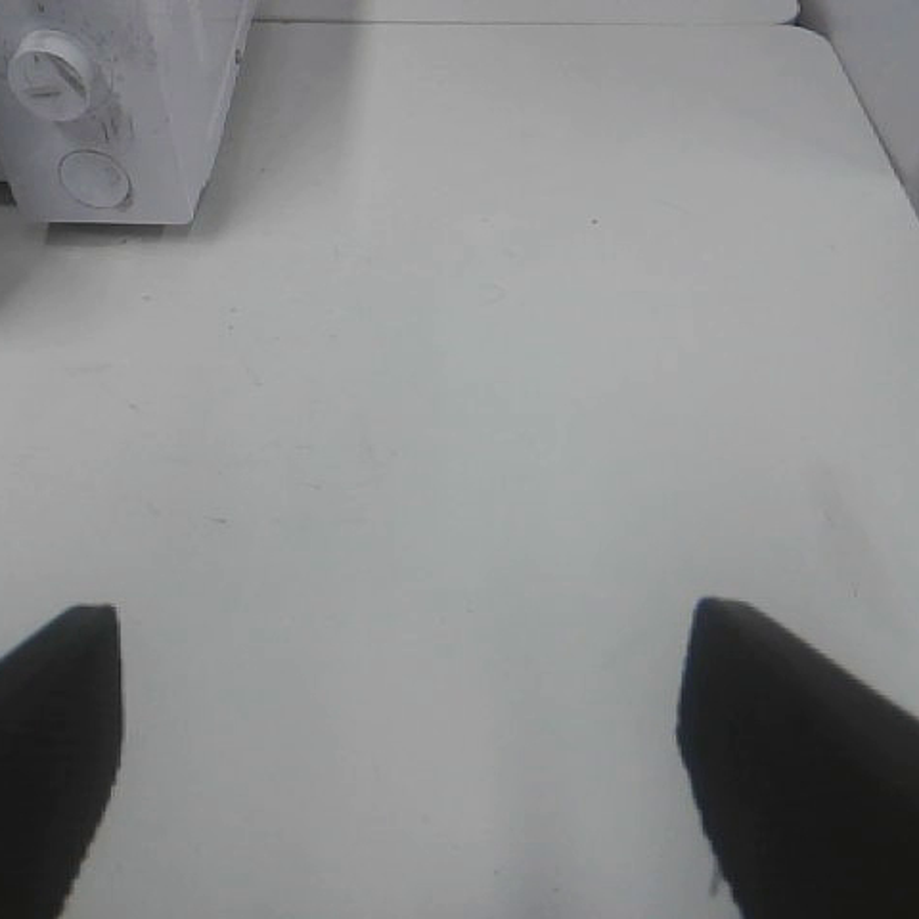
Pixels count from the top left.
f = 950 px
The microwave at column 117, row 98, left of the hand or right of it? left
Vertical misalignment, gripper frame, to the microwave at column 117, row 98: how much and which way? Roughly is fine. Around 0.05m up, I think.
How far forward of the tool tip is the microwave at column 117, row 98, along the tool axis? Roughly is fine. Something like 0.39m.
